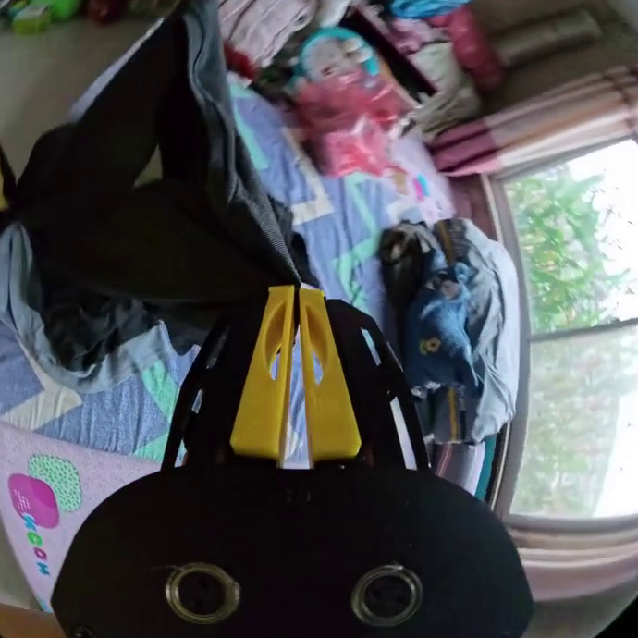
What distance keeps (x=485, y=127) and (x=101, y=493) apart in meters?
2.386

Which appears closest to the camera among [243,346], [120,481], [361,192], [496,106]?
[243,346]

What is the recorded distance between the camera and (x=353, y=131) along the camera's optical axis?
2.029ft

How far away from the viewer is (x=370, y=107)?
604 millimetres

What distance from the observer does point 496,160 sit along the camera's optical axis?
126.2 cm

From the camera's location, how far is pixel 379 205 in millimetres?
870

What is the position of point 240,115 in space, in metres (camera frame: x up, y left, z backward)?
(0.536, 0.198, -0.532)

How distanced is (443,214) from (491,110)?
994mm

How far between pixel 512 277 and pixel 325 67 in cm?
129.9

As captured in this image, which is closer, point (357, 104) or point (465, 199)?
point (357, 104)

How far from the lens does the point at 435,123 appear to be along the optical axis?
4.593 ft

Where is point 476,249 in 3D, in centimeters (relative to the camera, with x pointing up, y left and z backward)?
(28.1, -68.4, -98.1)

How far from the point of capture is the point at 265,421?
2.63 inches

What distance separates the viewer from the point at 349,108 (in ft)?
2.013

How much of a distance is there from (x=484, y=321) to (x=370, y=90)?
915 millimetres

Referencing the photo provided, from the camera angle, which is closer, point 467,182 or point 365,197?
point 365,197

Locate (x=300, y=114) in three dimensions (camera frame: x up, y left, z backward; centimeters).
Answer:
(64.8, 4.7, -66.5)

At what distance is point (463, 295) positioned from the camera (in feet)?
2.711

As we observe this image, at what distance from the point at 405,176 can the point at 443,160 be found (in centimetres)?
62.6

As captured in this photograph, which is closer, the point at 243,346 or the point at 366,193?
the point at 243,346

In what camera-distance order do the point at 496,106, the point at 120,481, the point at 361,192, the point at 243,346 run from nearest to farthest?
the point at 243,346
the point at 120,481
the point at 361,192
the point at 496,106

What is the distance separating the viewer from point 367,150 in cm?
65.2

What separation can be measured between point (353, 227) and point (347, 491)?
786 mm
